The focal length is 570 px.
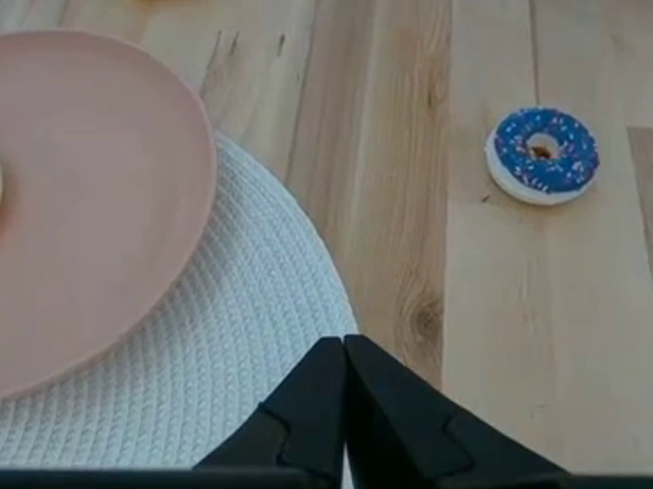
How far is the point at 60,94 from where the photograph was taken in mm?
286

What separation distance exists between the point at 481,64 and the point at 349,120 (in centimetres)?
8.2

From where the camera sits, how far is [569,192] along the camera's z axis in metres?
0.26

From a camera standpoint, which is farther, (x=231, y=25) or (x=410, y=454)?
(x=231, y=25)

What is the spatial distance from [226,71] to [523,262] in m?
0.18

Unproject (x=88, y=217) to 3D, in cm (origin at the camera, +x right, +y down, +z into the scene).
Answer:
(-10.7, -1.2, 25.2)

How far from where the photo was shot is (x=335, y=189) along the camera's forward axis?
0.27 meters

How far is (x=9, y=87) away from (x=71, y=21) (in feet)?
0.23

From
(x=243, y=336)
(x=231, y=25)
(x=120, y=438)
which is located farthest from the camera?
(x=231, y=25)

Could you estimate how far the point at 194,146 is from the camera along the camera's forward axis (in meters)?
0.26

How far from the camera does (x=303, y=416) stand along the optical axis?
0.07 metres

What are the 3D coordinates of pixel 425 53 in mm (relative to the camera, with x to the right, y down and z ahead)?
(53, -104, 318)

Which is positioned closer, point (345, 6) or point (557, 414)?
point (557, 414)

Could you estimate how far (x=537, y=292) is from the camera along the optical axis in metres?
0.24

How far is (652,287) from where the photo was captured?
24.6cm

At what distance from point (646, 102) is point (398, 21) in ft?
0.45

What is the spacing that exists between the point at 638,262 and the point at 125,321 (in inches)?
8.64

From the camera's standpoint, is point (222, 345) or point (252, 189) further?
point (252, 189)

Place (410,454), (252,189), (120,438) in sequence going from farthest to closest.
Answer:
(252,189), (120,438), (410,454)

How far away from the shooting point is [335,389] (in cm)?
8.0

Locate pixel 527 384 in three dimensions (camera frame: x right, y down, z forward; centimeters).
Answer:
(7.8, 5.5, 22.4)

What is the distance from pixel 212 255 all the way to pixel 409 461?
19.6cm

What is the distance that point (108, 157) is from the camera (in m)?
0.27
